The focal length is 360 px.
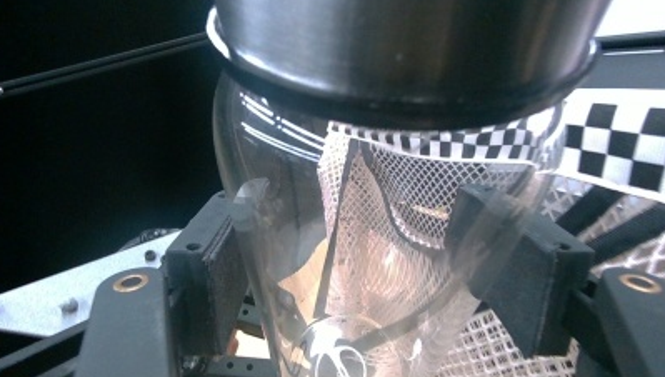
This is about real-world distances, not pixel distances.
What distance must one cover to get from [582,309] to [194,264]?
7.5 cm

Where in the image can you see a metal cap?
(402,35)

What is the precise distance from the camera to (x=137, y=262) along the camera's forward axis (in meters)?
0.158

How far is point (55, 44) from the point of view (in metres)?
0.938

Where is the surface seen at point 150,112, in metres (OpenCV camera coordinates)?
(-0.551, -0.230, 1.088)

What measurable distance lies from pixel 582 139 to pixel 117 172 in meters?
1.220

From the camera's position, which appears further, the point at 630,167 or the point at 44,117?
the point at 44,117

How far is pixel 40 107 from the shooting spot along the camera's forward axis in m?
0.952

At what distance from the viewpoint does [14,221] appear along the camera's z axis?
99.2 centimetres

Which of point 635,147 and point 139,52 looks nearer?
point 635,147

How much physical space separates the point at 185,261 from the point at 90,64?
115.4cm

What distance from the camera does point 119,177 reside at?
1.100 metres

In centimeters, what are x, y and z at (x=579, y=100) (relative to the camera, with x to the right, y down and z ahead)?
(8.7, -3.1, 12.8)

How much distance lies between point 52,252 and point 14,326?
118.0 centimetres

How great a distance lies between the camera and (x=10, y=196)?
97.4 centimetres

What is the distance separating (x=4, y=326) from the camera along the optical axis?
0.427ft

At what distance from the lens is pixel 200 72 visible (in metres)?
1.130

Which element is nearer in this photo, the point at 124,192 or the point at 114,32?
the point at 114,32
